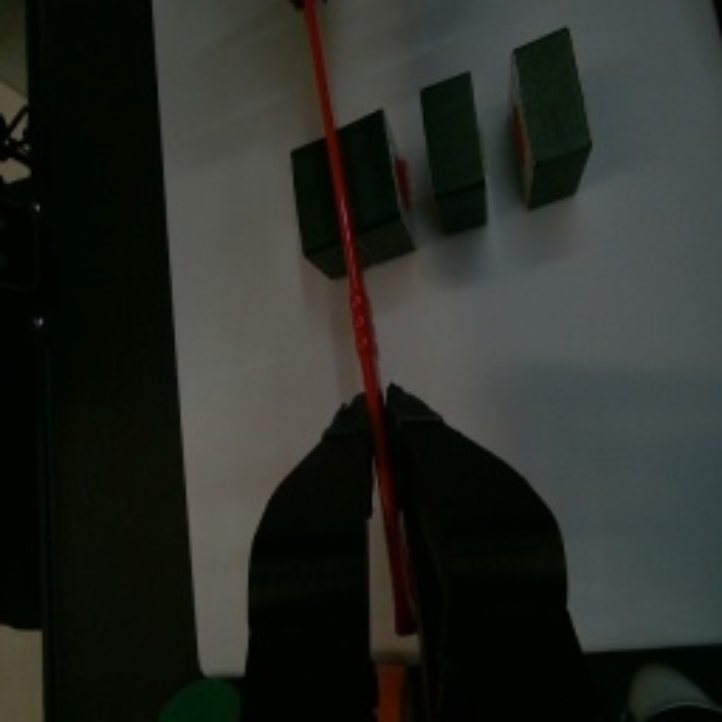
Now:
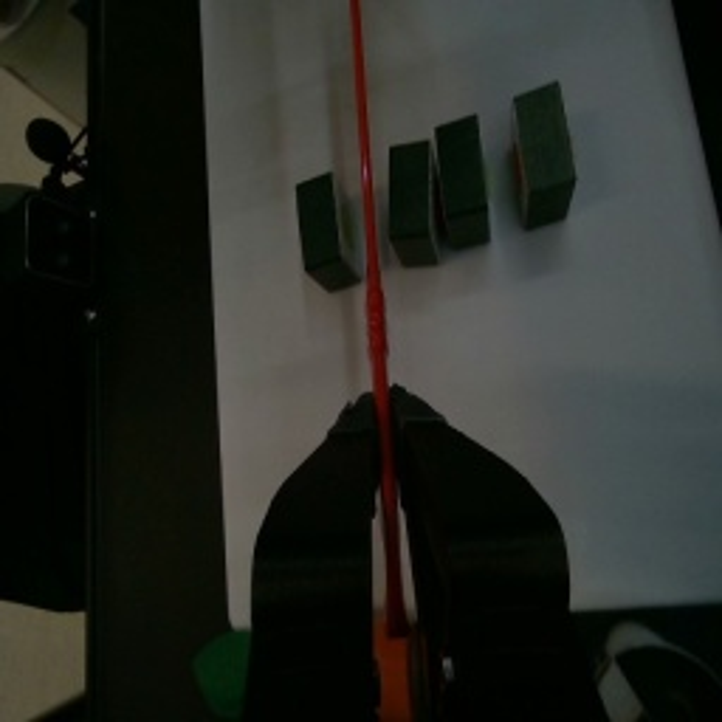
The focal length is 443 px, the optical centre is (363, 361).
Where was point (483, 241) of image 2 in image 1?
[479, 223]
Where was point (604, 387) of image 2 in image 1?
[624, 391]
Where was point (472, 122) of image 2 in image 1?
[464, 81]
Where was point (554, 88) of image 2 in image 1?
[563, 37]
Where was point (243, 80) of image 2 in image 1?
[200, 45]
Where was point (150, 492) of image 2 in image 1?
[110, 520]
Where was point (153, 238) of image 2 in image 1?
[105, 232]
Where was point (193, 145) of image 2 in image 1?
[145, 123]
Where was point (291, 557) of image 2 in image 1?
on the gripper
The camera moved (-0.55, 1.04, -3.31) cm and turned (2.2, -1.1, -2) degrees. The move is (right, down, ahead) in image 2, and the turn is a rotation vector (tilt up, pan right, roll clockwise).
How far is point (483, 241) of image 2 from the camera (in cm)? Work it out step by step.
Same point in image 1: (479, 223)
Lens distortion: small, but non-square pixels can throw off triangulation
Depth ≈ 23.1 cm
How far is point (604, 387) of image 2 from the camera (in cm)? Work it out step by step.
Same point in image 1: (624, 391)
Lens distortion: small
With the camera's turn undone = (624, 391) rotated by (-2.2, 1.1, 2) degrees = (635, 418)
Disparity in x = 635 - 604 = 31 px
Pixels from centre = 635 - 363 = 272 px
Depth = (focal length · move right - pixels from centre · move ahead) / disparity = (443 · (-0.55) - 272 · (-3.31)) / 31 = (-243.65 - (-900.32)) / 31 = 656.67 / 31 = 21.2 cm
